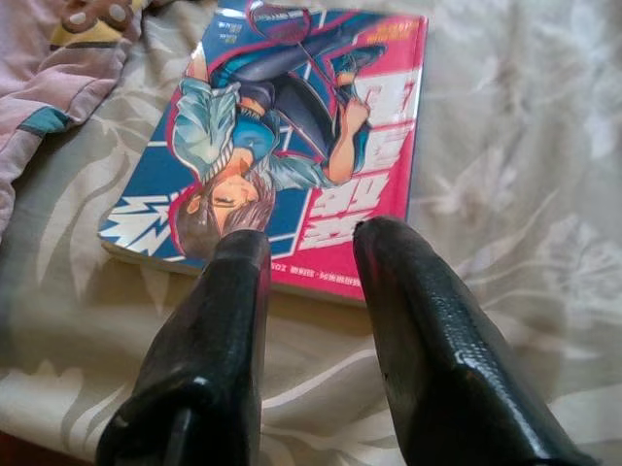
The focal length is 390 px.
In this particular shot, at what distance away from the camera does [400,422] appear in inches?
3.08

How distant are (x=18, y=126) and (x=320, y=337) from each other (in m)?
0.193

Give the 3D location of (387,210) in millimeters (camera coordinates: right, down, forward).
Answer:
(40, -9, 195)

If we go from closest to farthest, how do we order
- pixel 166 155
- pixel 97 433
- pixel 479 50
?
pixel 97 433 → pixel 166 155 → pixel 479 50

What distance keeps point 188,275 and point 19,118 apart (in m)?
0.128

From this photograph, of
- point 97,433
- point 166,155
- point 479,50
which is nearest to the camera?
point 97,433

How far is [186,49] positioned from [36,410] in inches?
9.03

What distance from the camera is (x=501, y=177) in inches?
8.30

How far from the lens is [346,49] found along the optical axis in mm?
253

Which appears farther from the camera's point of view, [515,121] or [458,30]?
[458,30]

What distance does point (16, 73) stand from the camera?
0.241 metres

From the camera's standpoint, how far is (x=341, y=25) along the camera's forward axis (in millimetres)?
264

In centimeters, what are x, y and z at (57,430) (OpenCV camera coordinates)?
(-12.2, 9.9, 19.0)

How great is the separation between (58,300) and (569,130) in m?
0.295

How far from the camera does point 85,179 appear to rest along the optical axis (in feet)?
0.717

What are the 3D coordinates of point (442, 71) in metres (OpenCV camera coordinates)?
(0.088, -0.102, 0.251)

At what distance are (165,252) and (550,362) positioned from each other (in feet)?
0.597

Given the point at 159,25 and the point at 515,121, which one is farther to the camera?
the point at 159,25

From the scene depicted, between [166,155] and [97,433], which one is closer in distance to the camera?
[97,433]

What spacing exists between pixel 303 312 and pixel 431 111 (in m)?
0.144

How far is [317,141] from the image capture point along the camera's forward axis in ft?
0.715

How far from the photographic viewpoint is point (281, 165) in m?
0.211

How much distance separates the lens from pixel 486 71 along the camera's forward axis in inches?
9.87
